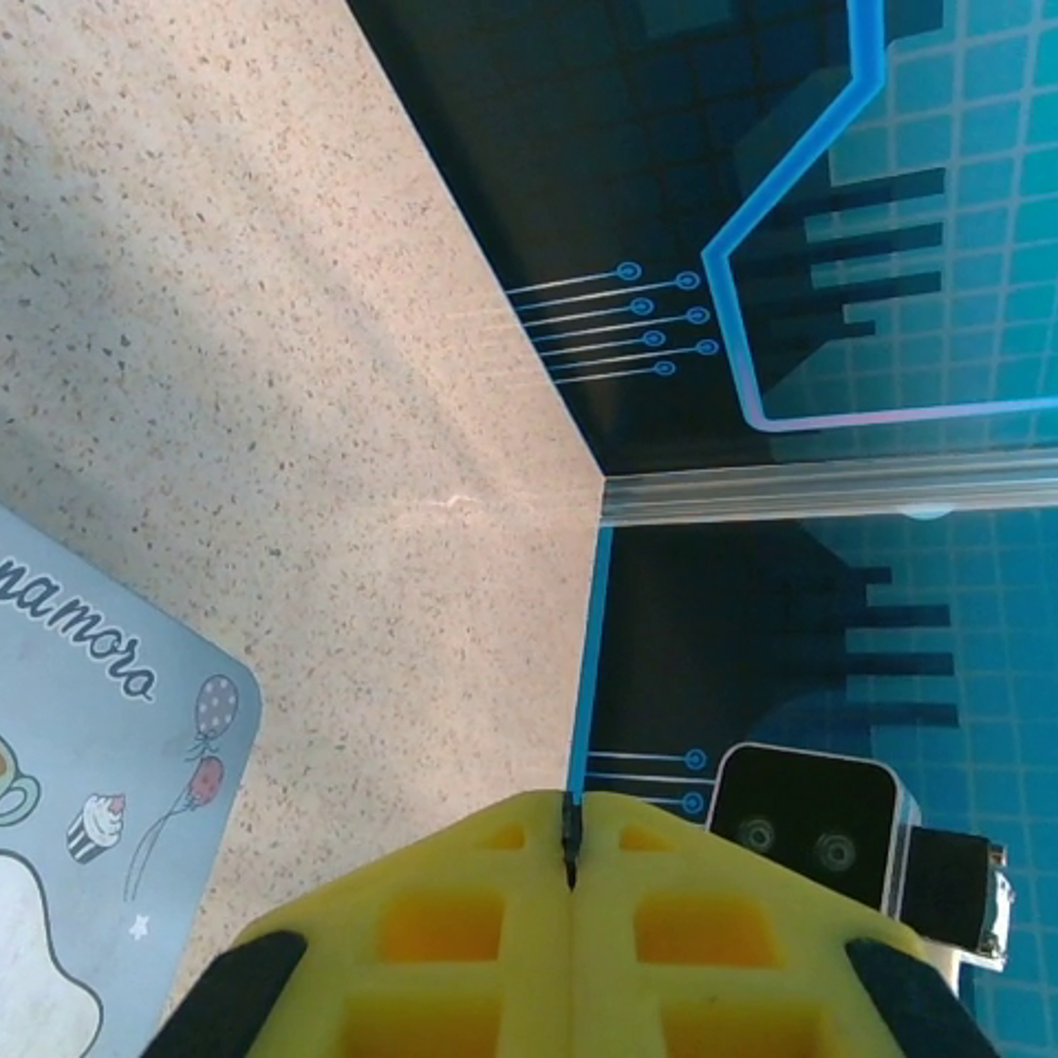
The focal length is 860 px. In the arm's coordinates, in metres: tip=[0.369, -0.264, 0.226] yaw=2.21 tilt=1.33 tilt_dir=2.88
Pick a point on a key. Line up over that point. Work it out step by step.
Key: at (569, 838)
Going straight down, the gripper lands: left of the image
Error right in the image ~ -0.015 m, after correcting for the viewing angle (in raw pixels, the point is right of the landing spot)
Error up in the image ~ 0.004 m
Image right, in the arm's axes = (cos(yaw), sin(yaw)) = (cos(2.21), sin(2.21)) = (-0.597, 0.803)
Image up, in the arm's axes = (-sin(yaw), cos(yaw)) = (-0.803, -0.597)
Move = error right * image right + error up * image up = -0.015 * (-0.597, 0.803) + 0.004 * (-0.803, -0.597) = (0.006, -0.014) m
Goal = tip + move = (0.369, -0.264) + (0.006, -0.014) = (0.375, -0.278) m
Distance to move = sqrt(0.006**2 + (-0.014)**2) = 0.015 m
Lined up already (within 0.02 m)? 0.015 < 0.02, so yes
